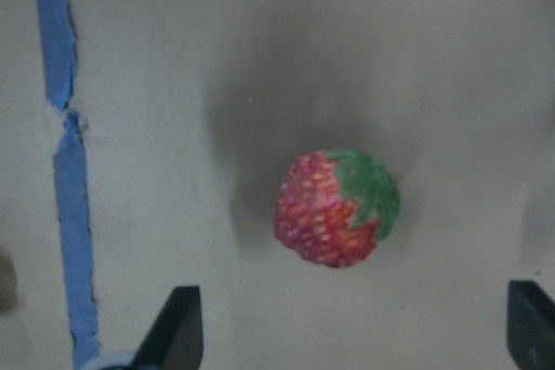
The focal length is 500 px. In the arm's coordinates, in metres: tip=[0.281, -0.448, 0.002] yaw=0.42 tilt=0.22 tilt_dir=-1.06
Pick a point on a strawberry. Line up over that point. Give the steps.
Strawberry: pixel (339, 203)
Spot straight below the gripper: (349, 280)
Gap right in the picture: about -0.005 m
Gap up in the picture: about 0.045 m
Picture right, in the arm's axes = (cos(yaw), sin(yaw)) = (cos(0.42), sin(0.42)) = (0.913, 0.408)
Picture up, in the arm's axes = (-sin(yaw), cos(yaw)) = (-0.408, 0.913)
Move = gap right * picture right + gap up * picture up = -0.005 * (0.913, 0.408) + 0.045 * (-0.408, 0.913) = (-0.023, 0.039) m
Goal = tip + move = (0.281, -0.448) + (-0.023, 0.039) = (0.258, -0.409) m
Length of the move = sqrt((-0.023)^2 + 0.039^2) = 0.045 m
Lined up to begin with (within 0.02 m)? 0.045 >= 0.02, so no
